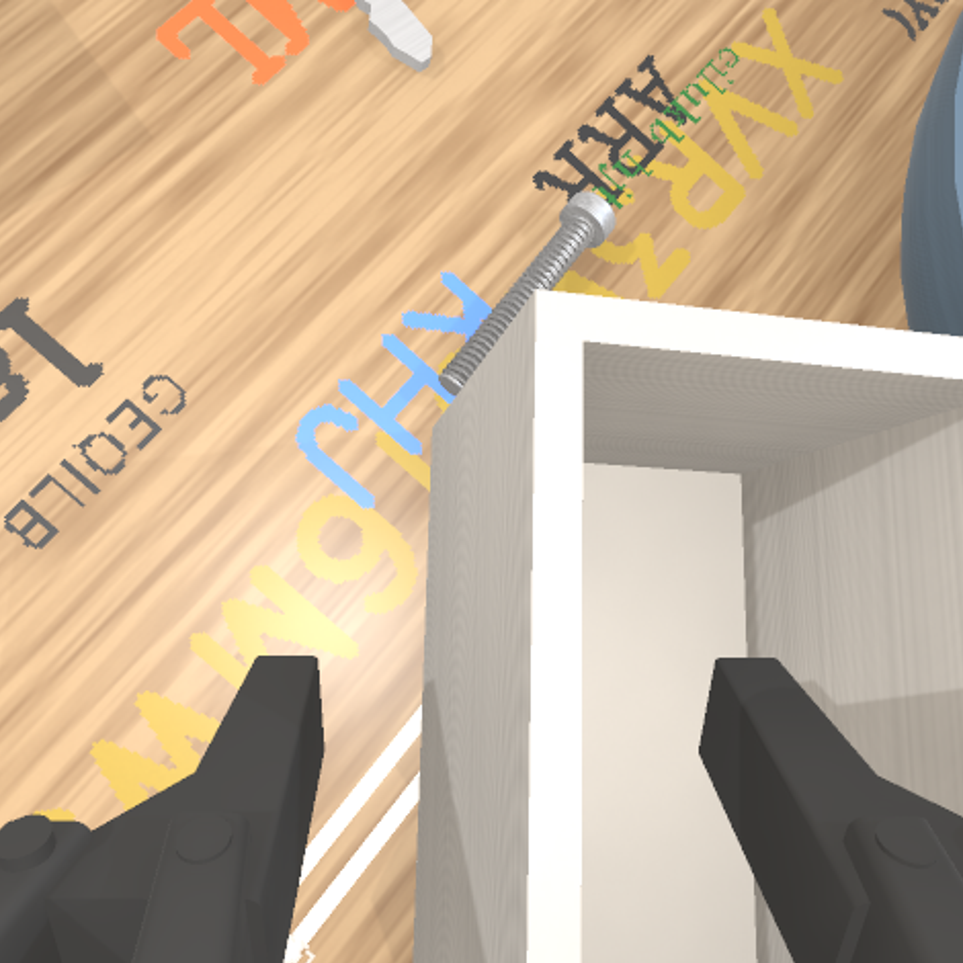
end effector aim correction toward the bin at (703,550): 3.7 cm to the right / 0.1 cm up
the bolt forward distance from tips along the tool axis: 5.7 cm
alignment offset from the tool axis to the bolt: 0.9 cm to the right / 4.5 cm up
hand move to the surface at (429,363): 1.1 cm to the left / 3.1 cm up / 5.2 cm forward
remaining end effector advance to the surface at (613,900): 0.7 cm
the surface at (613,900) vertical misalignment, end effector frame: 4.4 cm down
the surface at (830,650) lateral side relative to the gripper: right
